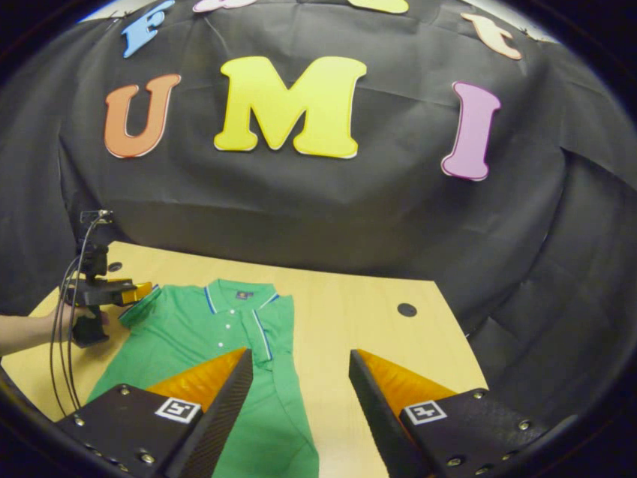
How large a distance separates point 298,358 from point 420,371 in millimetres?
245

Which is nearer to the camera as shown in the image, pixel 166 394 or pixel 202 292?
pixel 166 394

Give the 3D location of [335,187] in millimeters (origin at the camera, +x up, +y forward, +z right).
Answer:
(142, 568, 41)

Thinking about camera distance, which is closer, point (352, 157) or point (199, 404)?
point (199, 404)

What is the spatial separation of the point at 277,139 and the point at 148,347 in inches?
23.05

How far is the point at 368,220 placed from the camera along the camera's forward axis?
0.61 m

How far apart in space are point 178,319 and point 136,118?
649mm

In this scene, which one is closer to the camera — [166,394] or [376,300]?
[166,394]

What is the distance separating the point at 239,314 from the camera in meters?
0.47

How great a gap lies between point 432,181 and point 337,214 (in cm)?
26.5

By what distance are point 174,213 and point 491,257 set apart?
3.257ft

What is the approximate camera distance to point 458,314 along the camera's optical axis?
75.3 cm

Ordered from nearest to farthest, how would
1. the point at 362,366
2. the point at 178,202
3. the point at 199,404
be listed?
the point at 199,404 < the point at 362,366 < the point at 178,202

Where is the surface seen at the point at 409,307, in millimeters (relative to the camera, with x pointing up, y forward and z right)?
(-196, 566, 237)

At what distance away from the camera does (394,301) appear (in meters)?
0.58

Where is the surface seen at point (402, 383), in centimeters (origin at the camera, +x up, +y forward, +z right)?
(-8.1, 9.4, 4.4)

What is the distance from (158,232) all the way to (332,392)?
2.286ft

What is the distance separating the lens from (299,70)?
17.34 inches

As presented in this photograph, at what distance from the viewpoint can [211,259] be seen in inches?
26.22

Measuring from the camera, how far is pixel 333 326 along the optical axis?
0.49 metres

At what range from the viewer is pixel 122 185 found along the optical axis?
0.56m

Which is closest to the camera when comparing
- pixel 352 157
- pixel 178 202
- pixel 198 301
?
pixel 198 301

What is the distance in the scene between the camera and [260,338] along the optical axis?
16.31 inches
